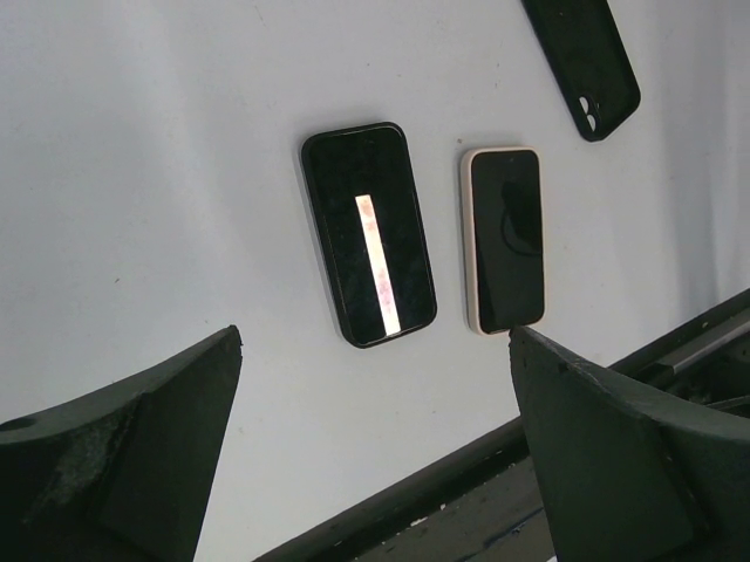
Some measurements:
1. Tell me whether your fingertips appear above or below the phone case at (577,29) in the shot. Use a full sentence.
The fingertips appear below the phone case at (577,29) in the shot.
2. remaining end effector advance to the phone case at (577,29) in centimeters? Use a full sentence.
The approach depth from the fingertips to the phone case at (577,29) is about 32.7 centimeters.
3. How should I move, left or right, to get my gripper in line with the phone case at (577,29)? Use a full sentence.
In this image, the phone case at (577,29) sits on the gripper's right.
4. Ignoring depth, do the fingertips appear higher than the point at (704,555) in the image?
Yes.
